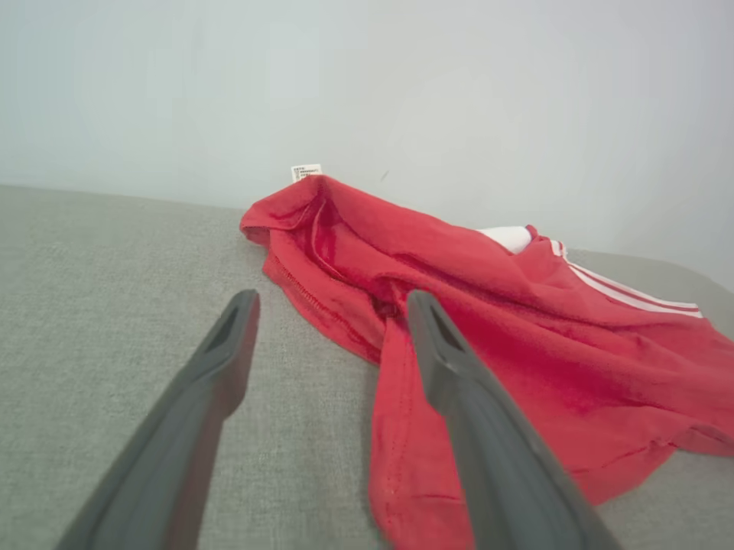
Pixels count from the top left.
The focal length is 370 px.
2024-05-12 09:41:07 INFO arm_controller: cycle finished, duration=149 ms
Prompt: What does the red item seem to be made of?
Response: It seems to be made of soft fabric.

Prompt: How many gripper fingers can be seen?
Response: Two fingers.

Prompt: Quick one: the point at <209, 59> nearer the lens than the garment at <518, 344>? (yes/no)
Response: no

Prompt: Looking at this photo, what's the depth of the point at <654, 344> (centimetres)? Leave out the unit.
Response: 26.8

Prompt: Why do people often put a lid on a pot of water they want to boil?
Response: A lid keeps the heat in, so the water boils sooner.

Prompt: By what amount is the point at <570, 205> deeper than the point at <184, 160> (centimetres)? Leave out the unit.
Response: 20.8

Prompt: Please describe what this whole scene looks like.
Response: A crumpled red garment with white stripes lies on a grey, fabric-like surface in front of a plain pale wall. Two dark gripper fingers reach in from the bottom of the view, and a small white tag sticks up from the cloth.

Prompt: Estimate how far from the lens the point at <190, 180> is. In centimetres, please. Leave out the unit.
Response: 50.3

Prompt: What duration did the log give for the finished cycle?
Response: The log gave a duration of 149 ms.

